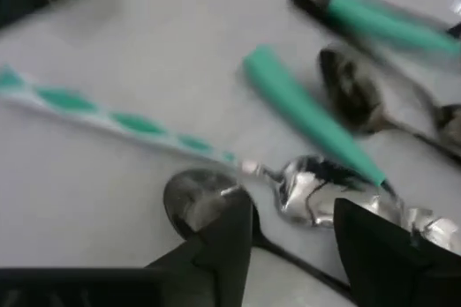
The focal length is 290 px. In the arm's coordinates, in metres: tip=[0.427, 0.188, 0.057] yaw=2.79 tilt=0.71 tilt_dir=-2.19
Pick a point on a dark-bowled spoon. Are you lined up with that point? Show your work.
Dark-bowled spoon: at (201, 190)
Spot straight below the gripper: (264, 222)
Gap right in the picture ~ -0.034 m
Gap up in the picture ~ 0.013 m
Picture right, in the arm's axes = (cos(yaw), sin(yaw)) = (cos(2.79), sin(2.79)) = (-0.939, 0.344)
Picture up, in the arm's axes = (-sin(yaw), cos(yaw)) = (-0.344, -0.939)
Move = gap right * picture right + gap up * picture up = -0.034 * (-0.939, 0.344) + 0.013 * (-0.344, -0.939) = (0.027, -0.024) m
Target = tip + move = (0.427, 0.188) + (0.027, -0.024) = (0.454, 0.164) m
Length of the move = sqrt(0.027**2 + (-0.024)**2) = 0.036 m
Lined up (within 0.02 m)? 0.036 >= 0.02, so no
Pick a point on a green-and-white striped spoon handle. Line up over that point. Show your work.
Green-and-white striped spoon handle: at (57, 101)
Spot straight below the gripper: (264, 222)
Gap right in the picture ~ -0.108 m
Gap up in the picture ~ 0.055 m
Picture right, in the arm's axes = (cos(yaw), sin(yaw)) = (cos(2.79), sin(2.79)) = (-0.939, 0.344)
Picture up, in the arm's axes = (-sin(yaw), cos(yaw)) = (-0.344, -0.939)
Move = gap right * picture right + gap up * picture up = -0.108 * (-0.939, 0.344) + 0.055 * (-0.344, -0.939) = (0.082, -0.089) m
Target = tip + move = (0.427, 0.188) + (0.082, -0.089) = (0.509, 0.099) m
Length of the move = sqrt(0.082**2 + (-0.089)**2) = 0.121 m
Lined up before moving (within 0.02 m)? 0.121 >= 0.02, so no
